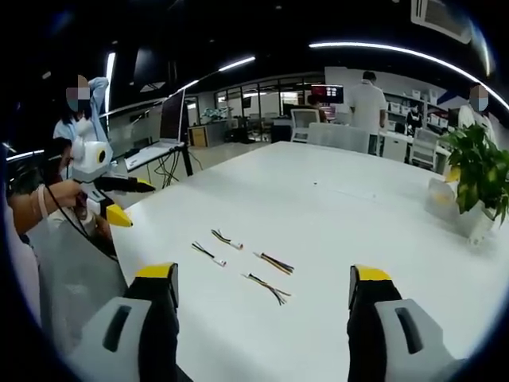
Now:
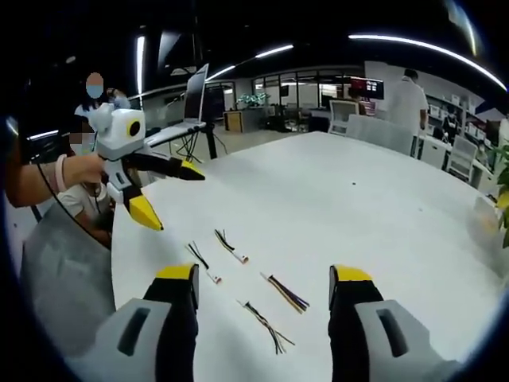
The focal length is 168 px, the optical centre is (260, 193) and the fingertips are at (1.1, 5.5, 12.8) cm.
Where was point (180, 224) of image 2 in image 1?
[180, 228]
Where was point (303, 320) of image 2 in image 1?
[292, 278]
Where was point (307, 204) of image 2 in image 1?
[280, 203]
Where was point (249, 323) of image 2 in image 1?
[254, 287]
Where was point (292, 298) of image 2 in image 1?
[281, 266]
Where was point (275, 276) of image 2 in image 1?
[265, 253]
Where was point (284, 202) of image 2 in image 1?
[261, 204]
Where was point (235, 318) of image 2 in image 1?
[242, 286]
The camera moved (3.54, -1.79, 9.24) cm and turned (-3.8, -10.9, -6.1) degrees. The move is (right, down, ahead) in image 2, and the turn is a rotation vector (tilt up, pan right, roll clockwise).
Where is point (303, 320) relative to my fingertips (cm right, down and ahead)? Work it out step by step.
In image 1: (292, 278)
Lens distortion: too large to triangulate
Depth by eye ~ 15.2 cm
Right of the camera ~ 5.0 cm
Down from the camera ~ 14.9 cm
From the fingertips = (right, down, depth) - fingertips = (5.0, 14.9, 15.2) - (1.1, 5.5, 12.8) = (3.9, 9.4, 2.4) cm
Between the fingers? no
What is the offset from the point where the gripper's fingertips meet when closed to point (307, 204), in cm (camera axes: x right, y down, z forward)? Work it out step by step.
In image 1: (280, 203)
Lens distortion: small
With the camera's turn undone = (280, 203) rotated by (3.8, 10.9, 6.1) degrees = (313, 196)
Parallax in y = 196 - 204 = -8 px, too small to triangulate
Depth by eye ~ 35.2 cm
Right of the camera ~ 10.0 cm
Down from the camera ~ 2.2 cm
From the fingertips = (right, down, depth) - fingertips = (10.0, 2.2, 35.2) - (1.1, 5.5, 12.8) = (8.9, -3.3, 22.4) cm
Between the fingers? no
